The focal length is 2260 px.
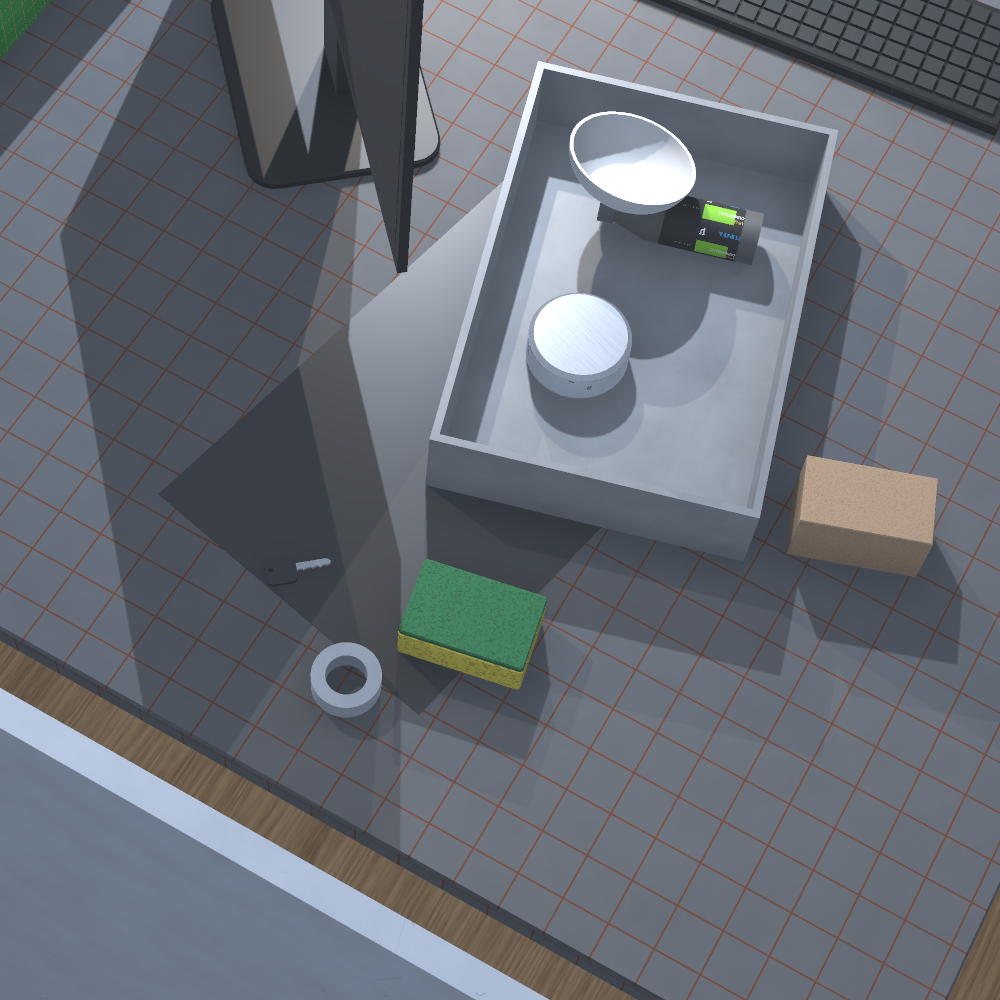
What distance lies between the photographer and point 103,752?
49.78 inches

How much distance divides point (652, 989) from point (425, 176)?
0.726 m

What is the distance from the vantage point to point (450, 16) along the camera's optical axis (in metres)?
2.025

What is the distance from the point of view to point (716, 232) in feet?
6.182

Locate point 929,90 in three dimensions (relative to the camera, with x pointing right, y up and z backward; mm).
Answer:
(381, 363, -2005)

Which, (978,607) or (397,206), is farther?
(978,607)

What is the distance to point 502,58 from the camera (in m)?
2.007

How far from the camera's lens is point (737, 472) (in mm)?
1825

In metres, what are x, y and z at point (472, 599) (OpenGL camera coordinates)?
(-0.021, -0.076, -1.714)

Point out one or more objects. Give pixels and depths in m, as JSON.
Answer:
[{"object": "sponge", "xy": [471, 624], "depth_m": 1.704}, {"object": "can", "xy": [578, 345], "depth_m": 1.829}]

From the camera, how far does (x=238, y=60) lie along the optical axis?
6.474ft

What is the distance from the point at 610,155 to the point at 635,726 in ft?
1.631

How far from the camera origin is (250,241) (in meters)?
1.899

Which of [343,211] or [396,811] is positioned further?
[343,211]

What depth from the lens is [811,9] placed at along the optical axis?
2039 millimetres

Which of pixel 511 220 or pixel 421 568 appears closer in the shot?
pixel 421 568

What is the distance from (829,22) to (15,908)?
1048mm

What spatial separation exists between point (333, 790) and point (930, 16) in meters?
0.906
